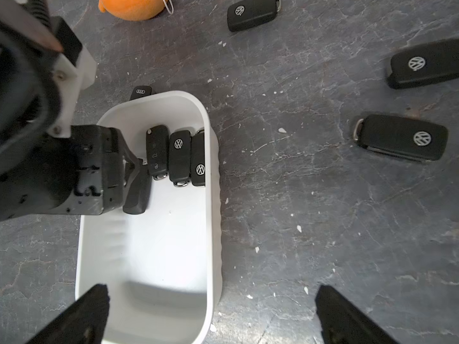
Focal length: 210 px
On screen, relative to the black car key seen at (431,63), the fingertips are lower.
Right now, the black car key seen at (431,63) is 27.1 cm from the gripper tips.
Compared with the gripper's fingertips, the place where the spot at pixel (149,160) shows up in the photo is higher.
